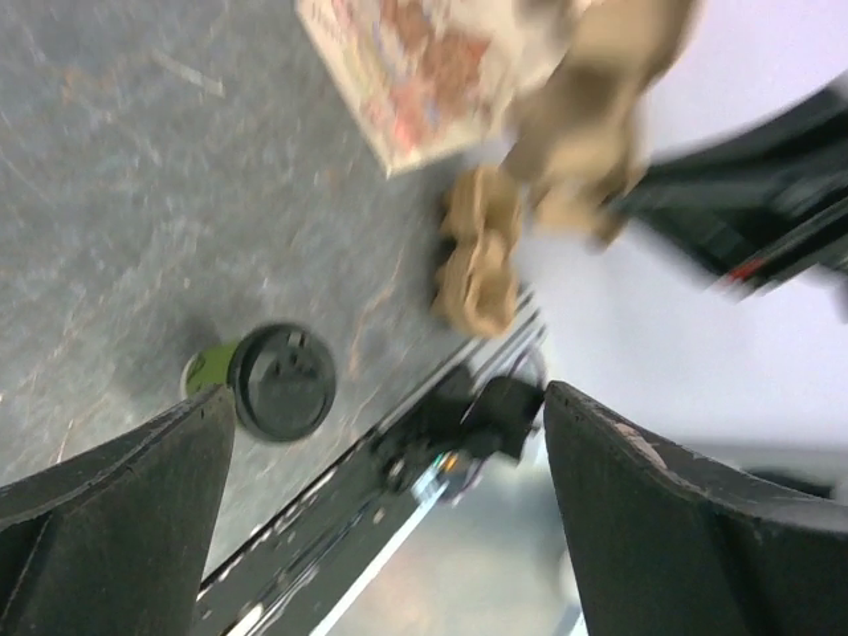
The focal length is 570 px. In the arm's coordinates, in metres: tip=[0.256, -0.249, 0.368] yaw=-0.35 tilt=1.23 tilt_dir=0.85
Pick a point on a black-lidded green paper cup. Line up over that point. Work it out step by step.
Black-lidded green paper cup: at (273, 365)
Going straight down, the gripper lands at: (19, 416)
Error right in the picture ≈ 0.127 m
Error up in the picture ≈ 0.036 m
Picture right, in the arm's axes = (cos(yaw), sin(yaw)) = (cos(-0.35), sin(-0.35)) = (0.939, -0.343)
Picture up, in the arm's axes = (-sin(yaw), cos(yaw)) = (0.343, 0.939)
Move = error right × picture right + error up × picture up = 0.127 × (0.939, -0.343) + 0.036 × (0.343, 0.939) = (0.132, -0.010) m
Target = tip + move = (0.256, -0.249) + (0.132, -0.010) = (0.388, -0.259) m
Length of the move = √(0.132² + (-0.010)²) = 0.132 m
Already lined up (within 0.02 m)? 0.132 ≥ 0.02, so no
